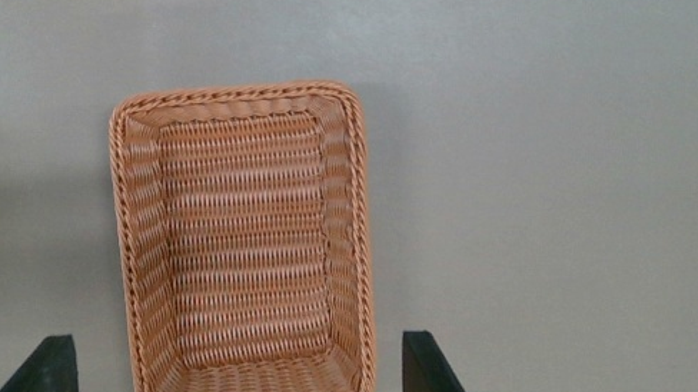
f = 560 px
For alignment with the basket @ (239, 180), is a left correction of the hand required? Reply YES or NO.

YES

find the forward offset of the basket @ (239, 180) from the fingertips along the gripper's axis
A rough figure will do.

Something like 42 cm.

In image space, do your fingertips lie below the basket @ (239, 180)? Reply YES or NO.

YES.

